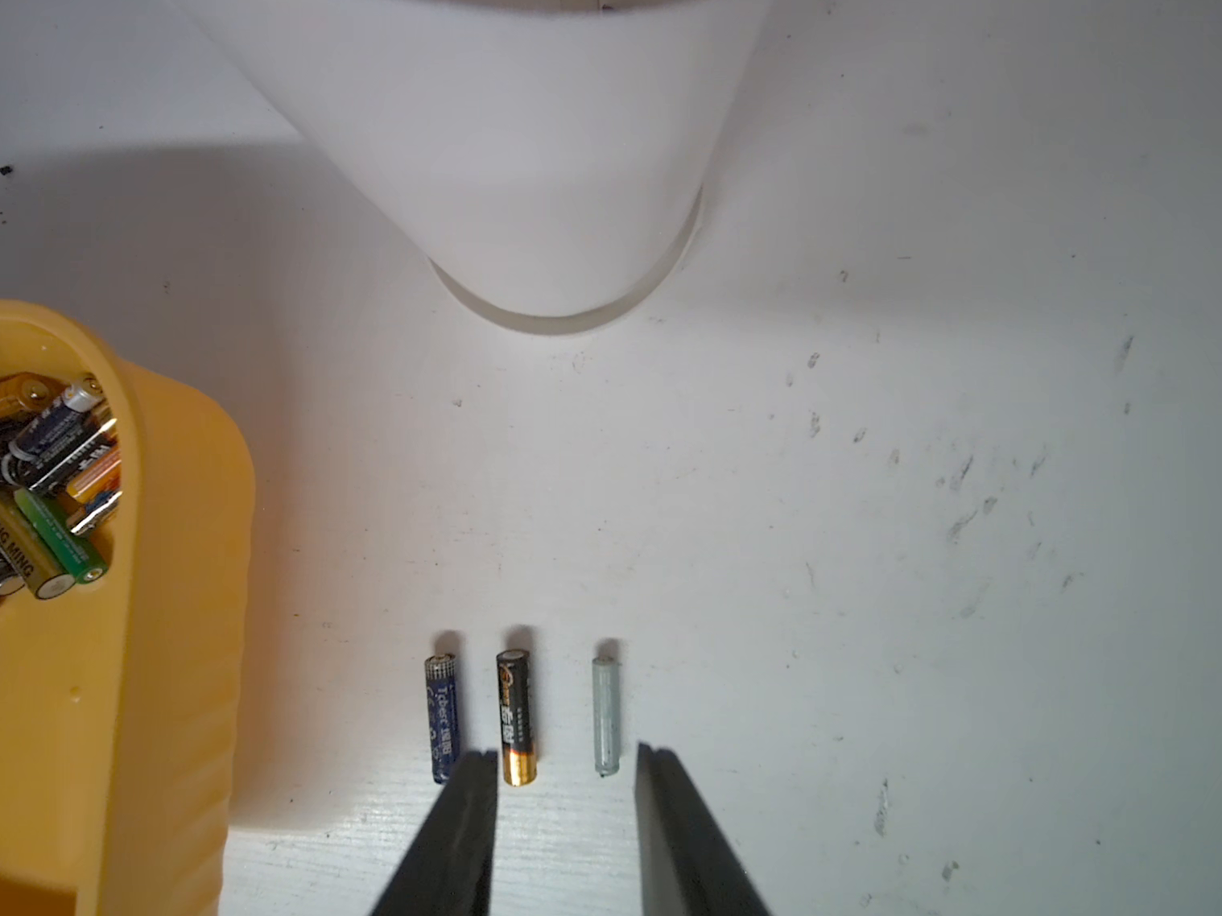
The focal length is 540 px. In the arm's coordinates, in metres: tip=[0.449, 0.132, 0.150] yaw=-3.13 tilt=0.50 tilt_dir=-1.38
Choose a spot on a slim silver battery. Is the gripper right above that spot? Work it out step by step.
Slim silver battery: at (604, 669)
Going straight down, the gripper lands at: (593, 608)
Error right in the picture ≈ 0.006 m
Error up in the picture ≈ -0.021 m
Picture right, in the arm's axes = (cos(yaw), sin(yaw)) = (cos(-3.13), sin(-3.13)) = (-1.000, -0.012)
Picture up, in the arm's axes = (-sin(yaw), cos(yaw)) = (0.012, -1.000)
Move = error right × picture right + error up × picture up = 0.006 × (-1.000, -0.012) + (-0.021) × (0.012, -1.000) = (-0.006, 0.021) m
New position = tip + move = (0.449, 0.132) + (-0.006, 0.021) = (0.443, 0.153) m
Distance to move = √((-0.006)² + 0.021²) = 0.022 m
Lined up (within 0.02 m)? 0.022 ≥ 0.02, so no
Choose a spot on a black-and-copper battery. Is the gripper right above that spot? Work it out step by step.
Black-and-copper battery: at (513, 676)
Going straight down, the gripper lands at: (593, 608)
Error right in the picture ≈ -0.031 m
Error up in the picture ≈ -0.025 m
Picture right, in the arm's axes = (cos(yaw), sin(yaw)) = (cos(-3.13), sin(-3.13)) = (-1.000, -0.012)
Picture up, in the arm's axes = (-sin(yaw), cos(yaw)) = (0.012, -1.000)
Move = error right × picture right + error up × picture up = -0.031 × (-1.000, -0.012) + (-0.025) × (0.012, -1.000) = (0.031, 0.025) m
New position = tip + move = (0.449, 0.132) + (0.031, 0.025) = (0.480, 0.157) m
Distance to move = √(0.031² + 0.025²) = 0.040 m
Lined up (within 0.02 m)? 0.040 ≥ 0.02, so no
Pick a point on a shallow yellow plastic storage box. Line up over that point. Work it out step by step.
Shallow yellow plastic storage box: at (20, 827)
Going straight down, the gripper lands at: (593, 608)
Error right in the picture ≈ -0.261 m
Error up in the picture ≈ -0.098 m
Picture right, in the arm's axes = (cos(yaw), sin(yaw)) = (cos(-3.13), sin(-3.13)) = (-1.000, -0.012)
Picture up, in the arm's axes = (-sin(yaw), cos(yaw)) = (0.012, -1.000)
Move = error right × picture right + error up × picture up = -0.261 × (-1.000, -0.012) + (-0.098) × (0.012, -1.000) = (0.260, 0.101) m
New position = tip + move = (0.449, 0.132) + (0.260, 0.101) = (0.709, 0.233) m
Distance to move = √(0.260² + 0.101²) = 0.279 m
Lined up before the move (within 0.02 m)? 0.279 ≥ 0.02, so no
